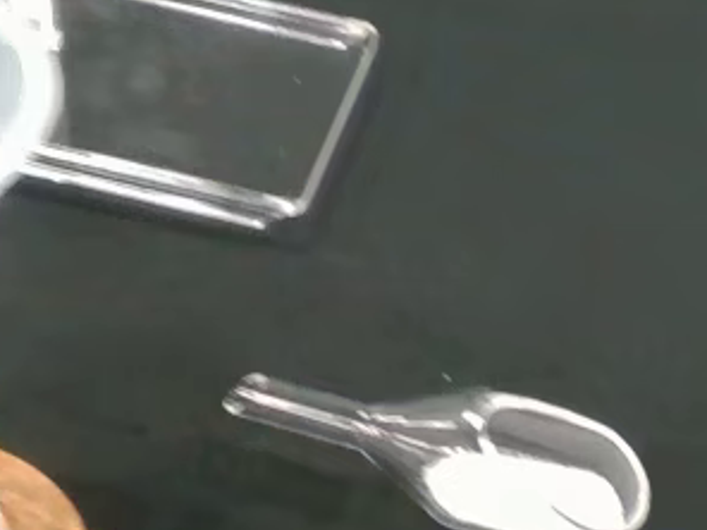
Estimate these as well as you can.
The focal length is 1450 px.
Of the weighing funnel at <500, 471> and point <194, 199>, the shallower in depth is the weighing funnel at <500, 471>.
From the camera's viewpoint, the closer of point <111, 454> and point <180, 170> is point <111, 454>.
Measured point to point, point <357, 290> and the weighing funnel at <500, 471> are eight centimetres apart.
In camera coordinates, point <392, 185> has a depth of forty-three centimetres.
